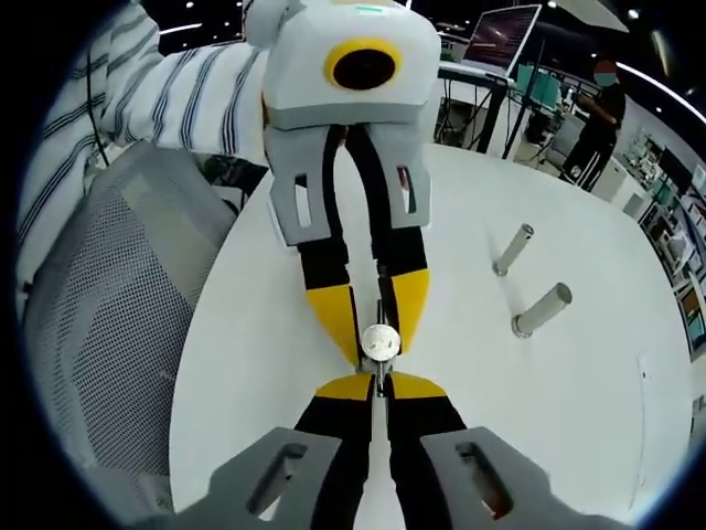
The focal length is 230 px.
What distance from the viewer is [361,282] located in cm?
20.7

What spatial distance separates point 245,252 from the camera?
221 millimetres

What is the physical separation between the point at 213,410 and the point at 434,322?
0.197 meters

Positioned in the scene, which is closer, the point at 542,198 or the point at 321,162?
the point at 321,162

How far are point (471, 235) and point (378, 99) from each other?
207mm

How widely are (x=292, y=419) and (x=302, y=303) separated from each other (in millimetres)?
96

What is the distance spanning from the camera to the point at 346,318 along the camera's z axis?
0.361 feet

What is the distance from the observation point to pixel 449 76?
393mm

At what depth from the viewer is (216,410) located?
0.129 metres

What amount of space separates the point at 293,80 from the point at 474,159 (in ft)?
1.363

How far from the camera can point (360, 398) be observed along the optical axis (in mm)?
82

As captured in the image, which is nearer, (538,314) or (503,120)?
(538,314)

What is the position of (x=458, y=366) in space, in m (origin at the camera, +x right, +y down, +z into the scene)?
(0.072, 0.076, 0.164)

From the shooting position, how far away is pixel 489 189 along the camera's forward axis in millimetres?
319

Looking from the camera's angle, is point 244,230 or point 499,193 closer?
point 244,230

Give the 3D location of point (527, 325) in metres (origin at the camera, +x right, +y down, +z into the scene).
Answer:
(0.141, 0.048, 0.167)

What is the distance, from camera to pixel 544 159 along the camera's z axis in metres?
1.608
